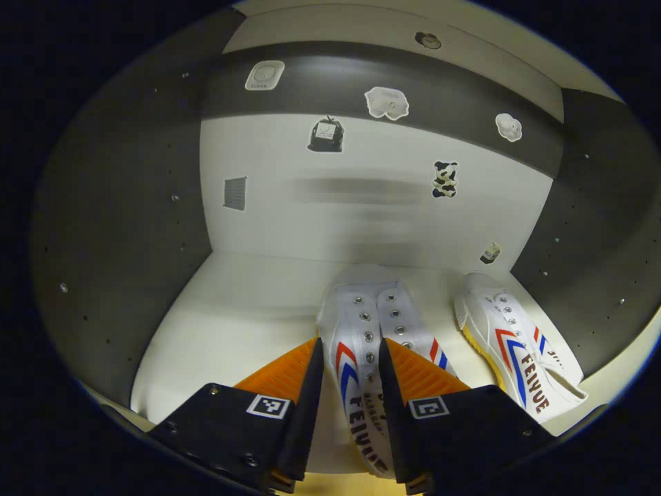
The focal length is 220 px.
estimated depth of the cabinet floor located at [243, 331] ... 19 centimetres
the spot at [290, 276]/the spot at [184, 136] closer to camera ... the spot at [184, 136]
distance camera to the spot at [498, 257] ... 28 centimetres
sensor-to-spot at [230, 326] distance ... 20 centimetres
